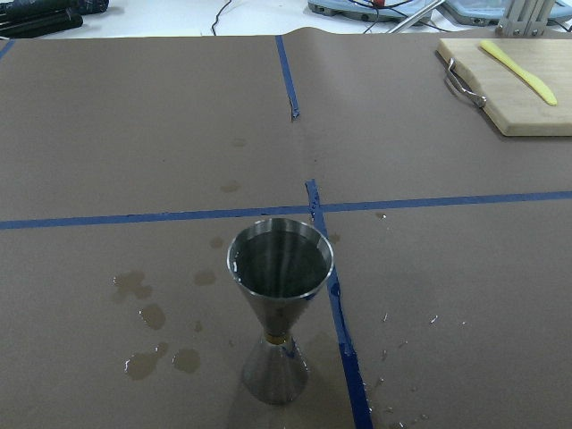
distant one of the jigger located at 279,312, the surface at 326,391 - The surface at 326,391.
viewer distance to the surface at 41,205 - 0.371m.
true distance the jigger located at 279,312 to the surface at 517,163 - 0.363m.
the surface at 288,296 camera range - 0.215m.
the surface at 437,109 distance from lens - 0.506m.
depth of the surface at 469,193 - 0.397m.
